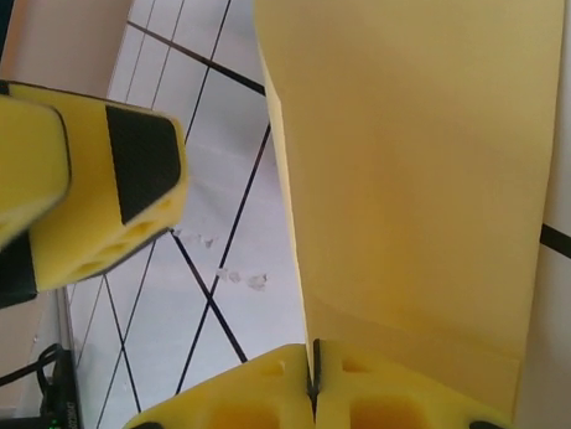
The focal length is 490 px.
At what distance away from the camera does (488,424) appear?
0.061 metres

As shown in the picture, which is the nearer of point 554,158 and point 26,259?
point 554,158

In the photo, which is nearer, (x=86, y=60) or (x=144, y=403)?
(x=144, y=403)

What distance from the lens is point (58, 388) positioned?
0.457 meters

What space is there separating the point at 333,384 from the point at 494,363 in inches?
2.00

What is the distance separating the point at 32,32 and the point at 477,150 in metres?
0.570

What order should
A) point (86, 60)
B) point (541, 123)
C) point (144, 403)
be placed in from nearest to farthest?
1. point (541, 123)
2. point (144, 403)
3. point (86, 60)

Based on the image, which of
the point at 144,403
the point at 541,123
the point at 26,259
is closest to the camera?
the point at 541,123

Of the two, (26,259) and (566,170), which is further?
(26,259)

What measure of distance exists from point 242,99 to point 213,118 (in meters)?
0.034

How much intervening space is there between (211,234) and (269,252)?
0.061 meters

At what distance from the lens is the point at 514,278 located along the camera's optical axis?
105 millimetres

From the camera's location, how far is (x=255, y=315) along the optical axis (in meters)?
0.199

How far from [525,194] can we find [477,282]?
23 millimetres

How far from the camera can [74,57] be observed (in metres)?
0.565

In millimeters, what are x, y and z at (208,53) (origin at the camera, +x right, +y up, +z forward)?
(-47, 98, 296)

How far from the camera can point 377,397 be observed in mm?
70

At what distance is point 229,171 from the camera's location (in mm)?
242

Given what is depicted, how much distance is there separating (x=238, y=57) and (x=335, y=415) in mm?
223

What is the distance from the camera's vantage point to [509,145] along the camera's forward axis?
0.109m

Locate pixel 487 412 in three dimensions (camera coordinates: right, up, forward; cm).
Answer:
(2.7, -2.6, 6.4)

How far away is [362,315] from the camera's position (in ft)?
0.427

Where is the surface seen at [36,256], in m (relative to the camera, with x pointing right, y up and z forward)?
(-0.063, -0.010, 0.126)
